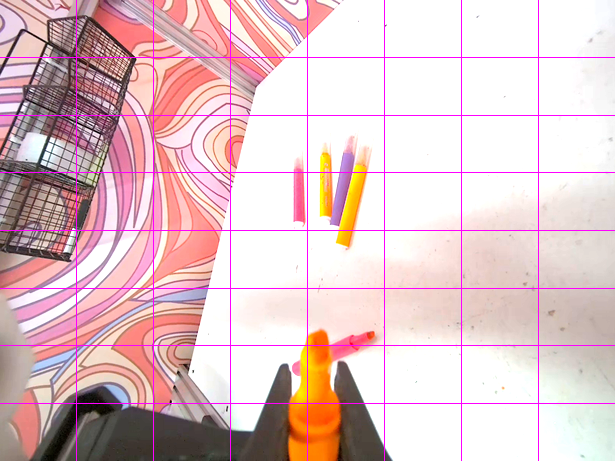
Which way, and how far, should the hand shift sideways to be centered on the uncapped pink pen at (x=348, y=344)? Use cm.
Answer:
4.1 right
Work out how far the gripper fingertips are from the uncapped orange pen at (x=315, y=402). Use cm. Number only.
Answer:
2.7
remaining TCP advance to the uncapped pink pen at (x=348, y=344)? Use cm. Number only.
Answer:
11.9
